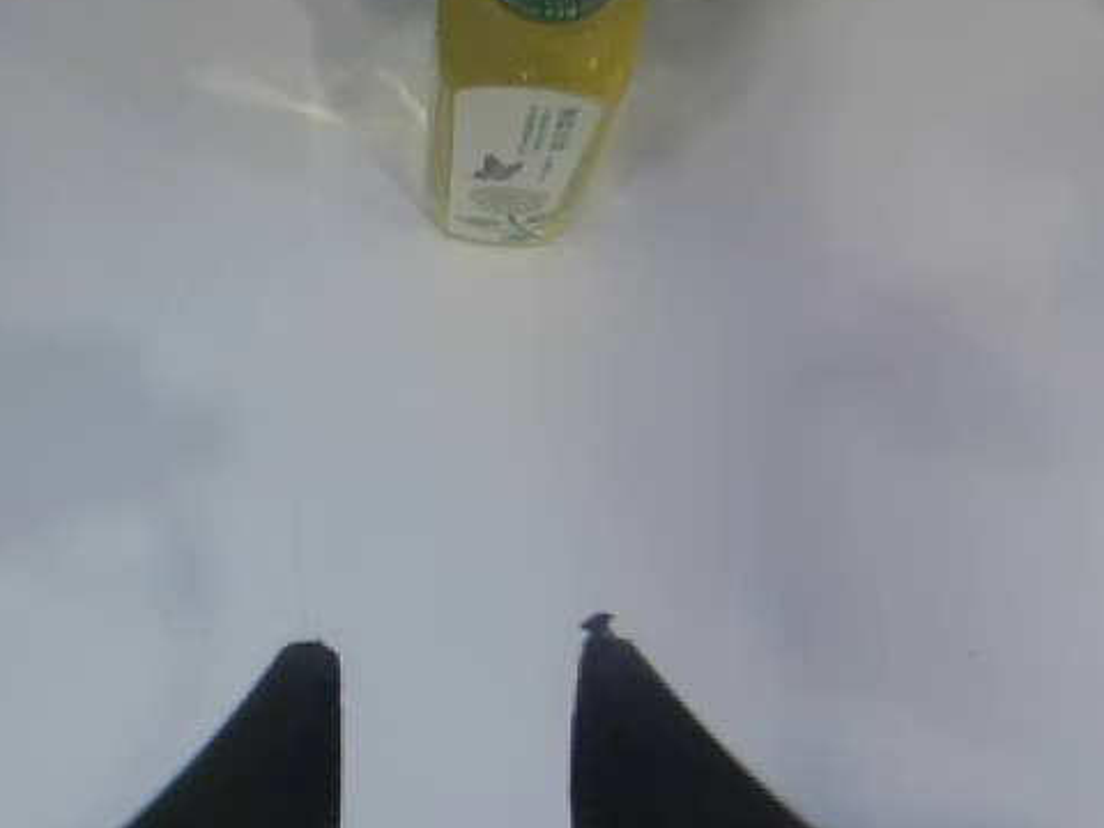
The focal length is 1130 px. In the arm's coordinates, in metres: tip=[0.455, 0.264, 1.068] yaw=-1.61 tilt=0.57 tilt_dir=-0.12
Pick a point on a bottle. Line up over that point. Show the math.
Bottle: pixel (539, 24)
Where the gripper would land: (401, 677)
Error right in the picture ≈ 0.033 m
Error up in the picture ≈ 0.177 m
Picture right, in the arm's axes = (cos(yaw), sin(yaw)) = (cos(-1.61), sin(-1.61)) = (-0.039, -0.999)
Picture up, in the arm's axes = (-sin(yaw), cos(yaw)) = (0.999, -0.039)
Move = error right * picture right + error up * picture up = 0.033 * (-0.039, -0.999) + 0.177 * (0.999, -0.039) = (0.176, -0.040) m
Target = tip + move = (0.455, 0.264) + (0.176, -0.040) = (0.631, 0.224) m
Length of the move = sqrt(0.176^2 + (-0.040)^2) = 0.180 m
Lined up already (within 0.02 m)? 0.180 >= 0.02, so no
